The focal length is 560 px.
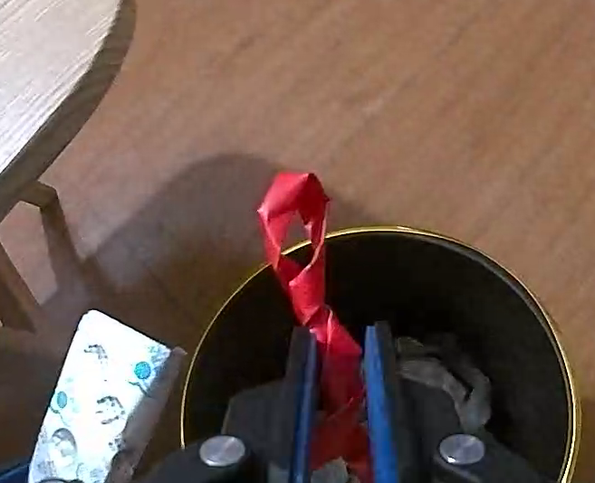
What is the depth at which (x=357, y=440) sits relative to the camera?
0.116 m

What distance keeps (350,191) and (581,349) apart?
326 millimetres

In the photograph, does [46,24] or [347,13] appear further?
[347,13]

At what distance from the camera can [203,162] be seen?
2.393 ft

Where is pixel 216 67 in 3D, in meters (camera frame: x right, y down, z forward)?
(-0.124, -0.260, 0.800)

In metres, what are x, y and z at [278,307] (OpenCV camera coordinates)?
(-0.014, 0.047, 0.394)

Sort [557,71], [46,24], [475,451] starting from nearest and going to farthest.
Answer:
[475,451] < [46,24] < [557,71]

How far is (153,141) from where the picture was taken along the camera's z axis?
764 mm

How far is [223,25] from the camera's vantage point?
83.6 centimetres

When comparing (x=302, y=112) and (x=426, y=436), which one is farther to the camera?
(x=302, y=112)

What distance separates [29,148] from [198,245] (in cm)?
47.7

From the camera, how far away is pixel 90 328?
0.162m

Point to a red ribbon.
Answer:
(308, 260)

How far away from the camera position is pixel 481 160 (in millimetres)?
641

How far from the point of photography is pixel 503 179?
0.623 metres

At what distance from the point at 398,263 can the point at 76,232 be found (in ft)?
1.687

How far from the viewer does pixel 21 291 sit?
43.9cm

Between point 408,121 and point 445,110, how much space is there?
0.050 m
